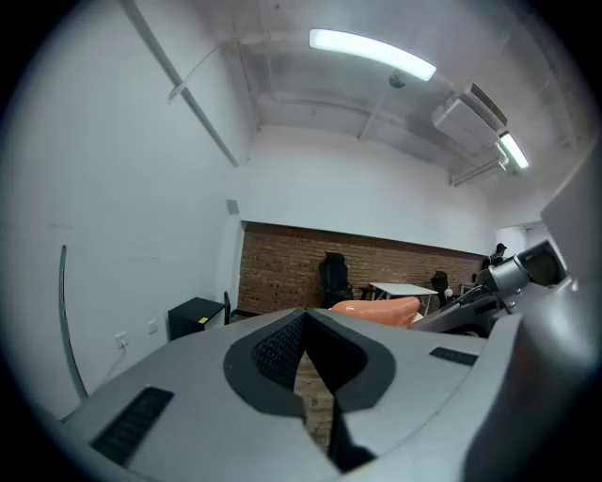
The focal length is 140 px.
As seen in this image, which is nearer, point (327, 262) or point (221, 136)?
point (221, 136)

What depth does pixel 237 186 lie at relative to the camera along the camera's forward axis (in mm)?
1697

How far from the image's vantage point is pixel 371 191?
1.949 m

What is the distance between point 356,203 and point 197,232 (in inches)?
79.03

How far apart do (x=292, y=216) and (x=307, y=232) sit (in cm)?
32.7

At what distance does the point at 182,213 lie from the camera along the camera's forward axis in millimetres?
990

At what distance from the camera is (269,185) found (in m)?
1.907

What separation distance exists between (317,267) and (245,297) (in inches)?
45.86

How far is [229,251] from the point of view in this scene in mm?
1779

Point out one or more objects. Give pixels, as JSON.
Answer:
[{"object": "carrot", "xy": [377, 310]}]

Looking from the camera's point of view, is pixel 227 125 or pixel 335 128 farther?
pixel 335 128

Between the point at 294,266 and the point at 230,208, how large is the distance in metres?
1.197

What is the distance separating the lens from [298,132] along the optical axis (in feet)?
6.494

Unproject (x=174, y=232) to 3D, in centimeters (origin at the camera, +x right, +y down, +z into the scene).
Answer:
(-105.8, -5.0, 93.0)

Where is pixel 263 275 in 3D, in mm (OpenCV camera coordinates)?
(-571, 524, 1973)

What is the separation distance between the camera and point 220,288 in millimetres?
1732

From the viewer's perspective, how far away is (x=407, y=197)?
1967mm
